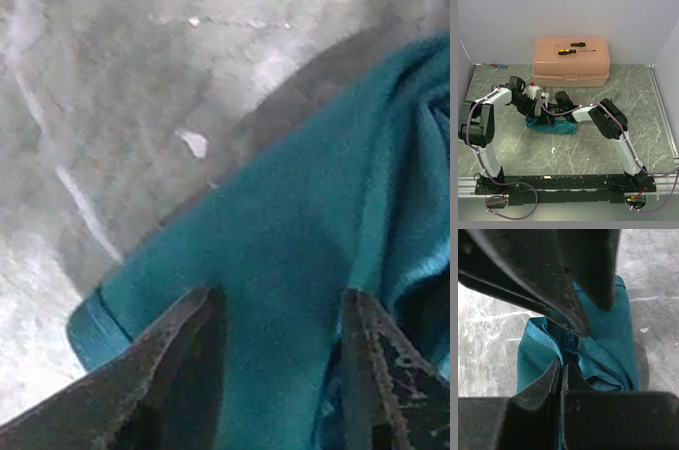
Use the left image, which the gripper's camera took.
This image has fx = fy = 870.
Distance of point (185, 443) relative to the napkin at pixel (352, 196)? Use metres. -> Approx. 0.059 m.
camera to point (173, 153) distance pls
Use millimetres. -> Approx. 161 mm.
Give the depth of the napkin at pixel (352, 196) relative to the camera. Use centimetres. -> Approx. 15.0 cm.
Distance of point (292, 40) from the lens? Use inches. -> Approx. 6.1 in.
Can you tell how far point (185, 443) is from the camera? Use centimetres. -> Approx. 10.8 cm.
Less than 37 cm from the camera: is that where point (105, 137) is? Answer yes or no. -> Yes.
